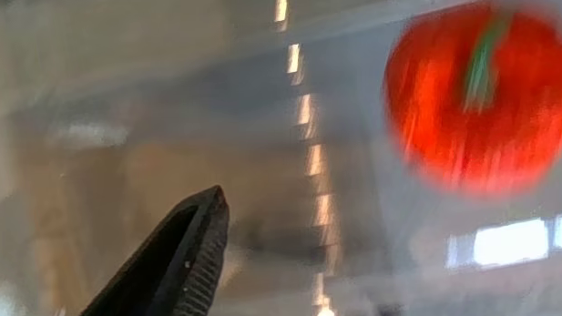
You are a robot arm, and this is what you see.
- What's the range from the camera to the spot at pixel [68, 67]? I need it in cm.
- 38.8 cm or so.
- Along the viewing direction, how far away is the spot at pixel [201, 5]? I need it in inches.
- It's roughly 14.4 in from the lens.
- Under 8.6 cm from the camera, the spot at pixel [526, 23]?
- No.
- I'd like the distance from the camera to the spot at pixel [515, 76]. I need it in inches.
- I'd say 8.0 in.
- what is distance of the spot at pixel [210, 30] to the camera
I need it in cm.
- The spot at pixel [210, 30] sits about 36.4 cm away.
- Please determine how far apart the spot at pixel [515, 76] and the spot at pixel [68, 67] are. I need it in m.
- My estimate is 0.278 m.
